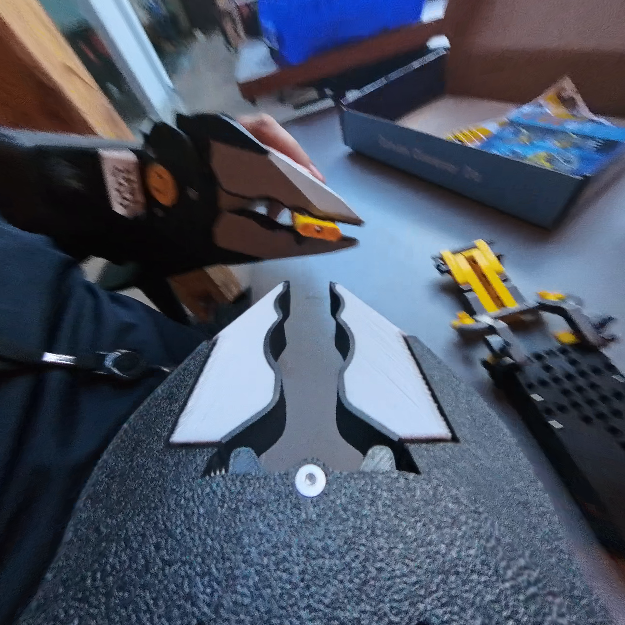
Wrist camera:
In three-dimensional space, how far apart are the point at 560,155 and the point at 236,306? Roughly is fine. They're about 0.46 m apart.
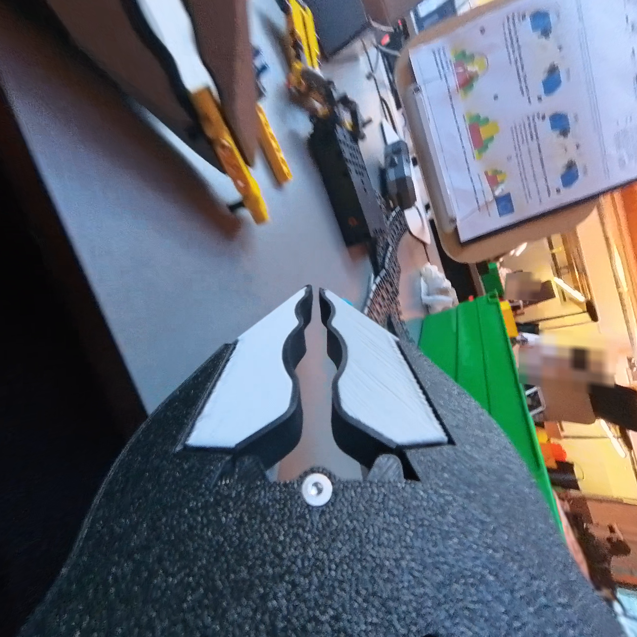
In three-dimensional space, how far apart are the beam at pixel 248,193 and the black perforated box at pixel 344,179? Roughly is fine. They're about 0.14 m apart.
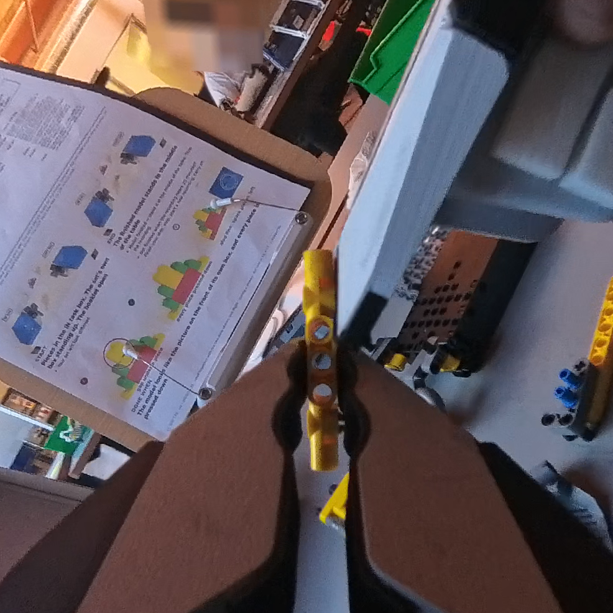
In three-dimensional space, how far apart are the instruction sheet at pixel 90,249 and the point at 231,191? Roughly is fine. They're about 0.15 m apart.
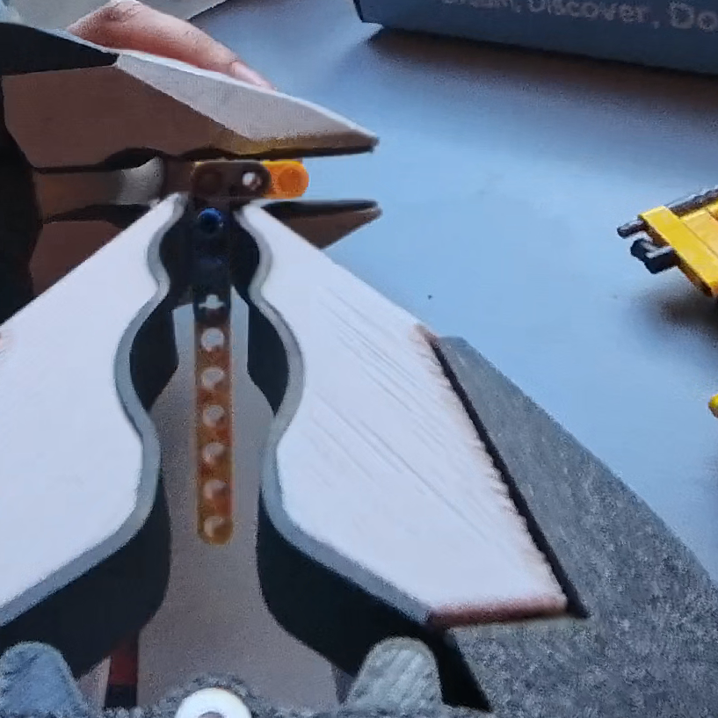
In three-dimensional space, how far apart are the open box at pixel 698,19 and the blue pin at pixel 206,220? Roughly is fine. They're about 0.27 m apart.
